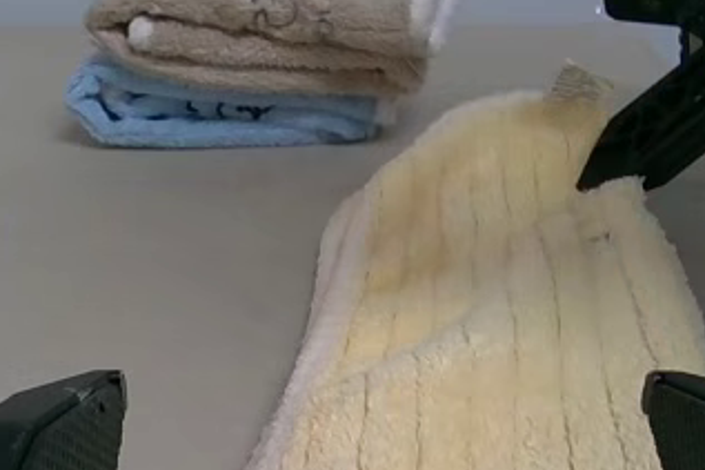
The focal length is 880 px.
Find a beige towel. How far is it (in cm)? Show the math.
Pixel: (252, 7)
Edges: (90, 10), (450, 10)
Apparent size = 450 - 90 = 360 px
Actual size ≈ 15.4 cm
Distance from the camera = focal length * actual size / apparent size = 880 * 15.4 / 360 = 37.6 cm
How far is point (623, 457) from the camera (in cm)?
20.2
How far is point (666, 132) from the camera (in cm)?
30.5
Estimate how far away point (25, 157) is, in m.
0.40
